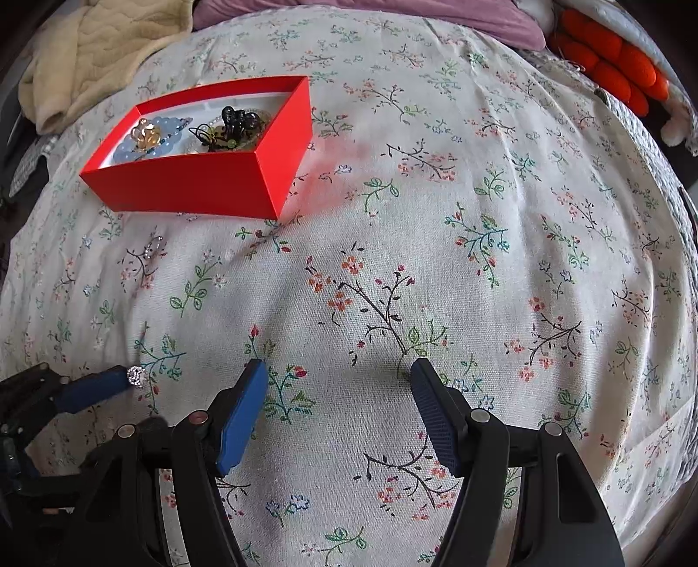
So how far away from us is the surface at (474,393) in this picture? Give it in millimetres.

118 millimetres

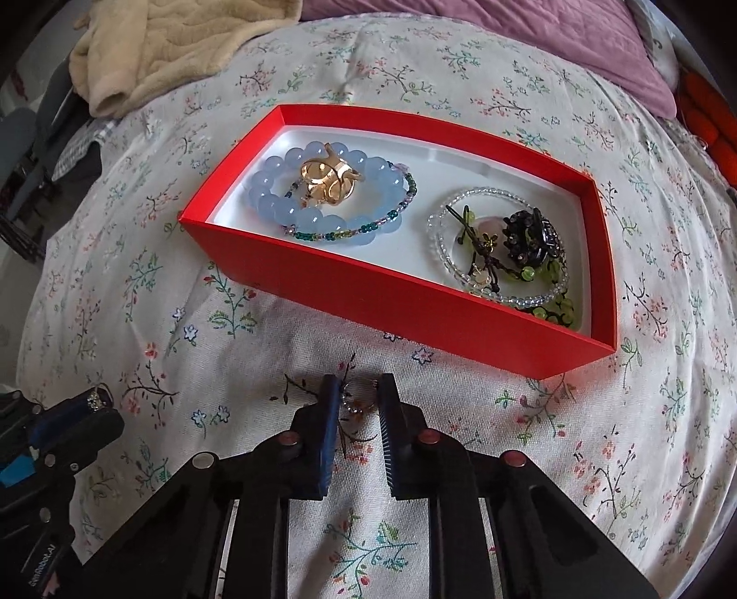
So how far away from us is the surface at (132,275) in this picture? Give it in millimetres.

155 millimetres

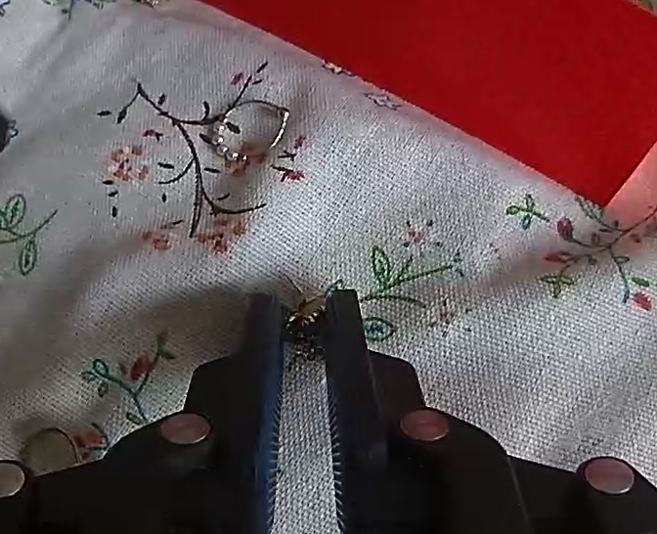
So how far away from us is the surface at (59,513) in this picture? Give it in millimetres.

68 millimetres

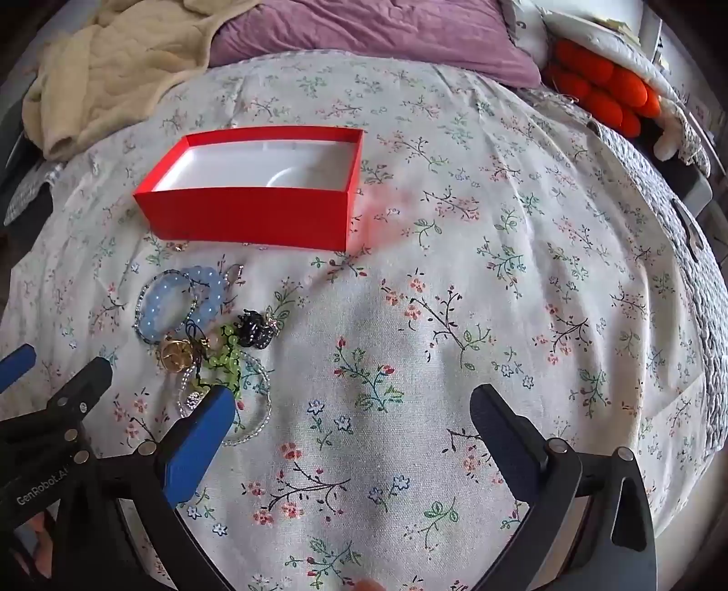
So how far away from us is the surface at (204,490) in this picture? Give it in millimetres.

120 millimetres

